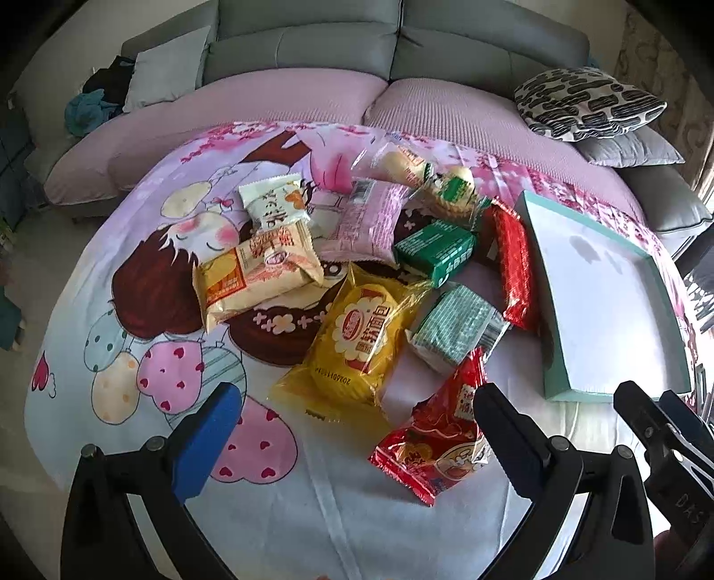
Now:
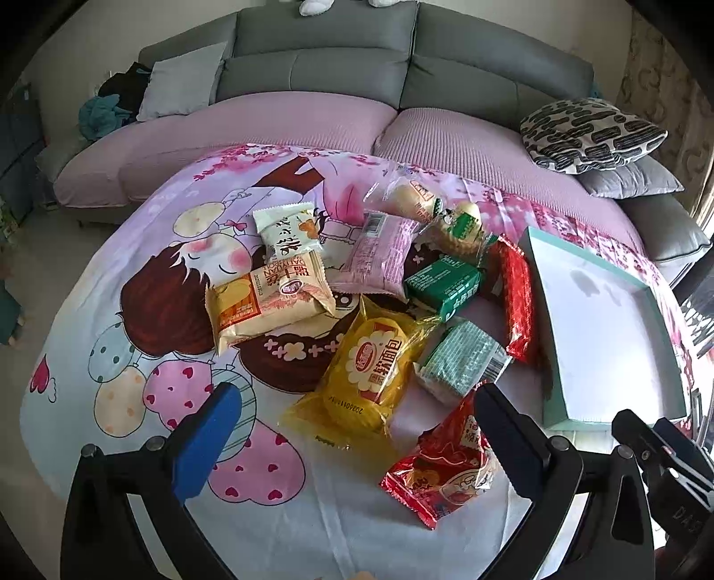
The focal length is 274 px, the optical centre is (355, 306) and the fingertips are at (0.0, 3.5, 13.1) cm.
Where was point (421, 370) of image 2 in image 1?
[413, 338]
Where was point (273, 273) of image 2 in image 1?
[258, 245]
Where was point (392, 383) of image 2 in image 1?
[381, 351]
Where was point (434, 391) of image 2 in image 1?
[428, 358]
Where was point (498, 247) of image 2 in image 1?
[492, 211]
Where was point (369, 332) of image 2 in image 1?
[356, 299]
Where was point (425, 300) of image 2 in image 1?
[415, 265]
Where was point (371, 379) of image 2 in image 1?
[358, 347]
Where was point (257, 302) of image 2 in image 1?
[242, 276]
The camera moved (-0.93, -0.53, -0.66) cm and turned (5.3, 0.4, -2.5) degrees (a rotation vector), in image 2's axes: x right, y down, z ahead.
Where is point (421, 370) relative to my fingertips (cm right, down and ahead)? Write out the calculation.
Same point in image 1: (413, 338)
Lens distortion: too large to triangulate
Estimated depth ≈ 17.9 cm
Right of the camera = (x - centre x) * depth / focal length = (421 - 355) * 17.9 / 274 = 4.3 cm
Down from the camera = (y - centre y) * depth / focal length = (370 - 306) * 17.9 / 274 = 4.2 cm
Offset = (right, down, depth) - fingertips = (4.3, 4.2, 17.9) - (0.0, 3.5, 13.1) = (4.3, 0.7, 4.8) cm
Would closing now pinch that exact spot? no
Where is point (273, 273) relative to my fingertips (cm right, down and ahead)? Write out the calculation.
Same point in image 1: (258, 245)
Lens distortion: too large to triangulate
Estimated depth ≈ 20.3 cm
Right of the camera ≈ -6.3 cm
Down from the camera ≈ -2.6 cm
Offset = (right, down, depth) - fingertips = (-6.3, -2.6, 20.3) - (0.0, 3.5, 13.1) = (-6.3, -6.1, 7.2) cm
Would closing now pinch that exact spot? no
